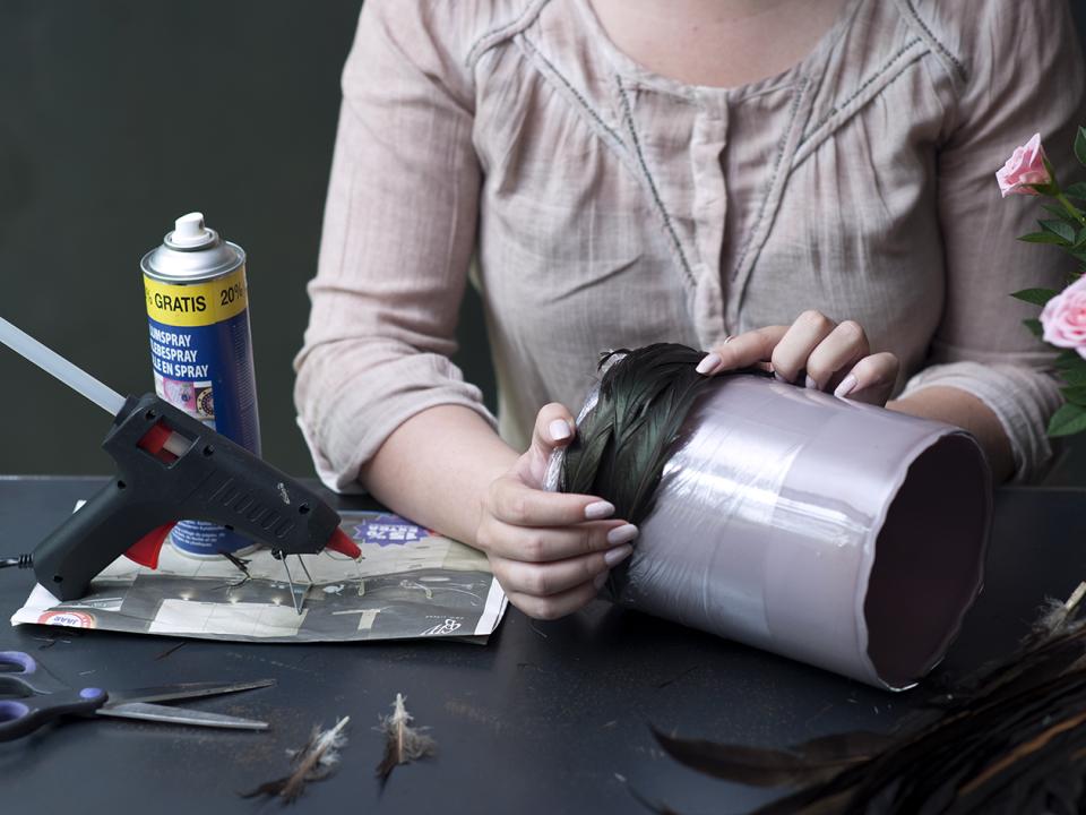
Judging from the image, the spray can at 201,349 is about 0.207m long.
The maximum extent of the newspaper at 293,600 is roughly 0.297m.
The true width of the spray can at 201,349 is 0.060m.
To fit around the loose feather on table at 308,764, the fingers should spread 0.020m.
